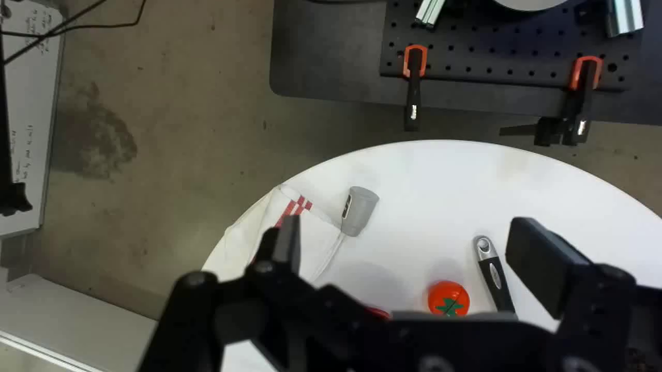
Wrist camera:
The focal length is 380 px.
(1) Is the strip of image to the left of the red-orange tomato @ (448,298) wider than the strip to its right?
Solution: yes
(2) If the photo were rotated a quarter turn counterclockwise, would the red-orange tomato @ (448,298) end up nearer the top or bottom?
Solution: top
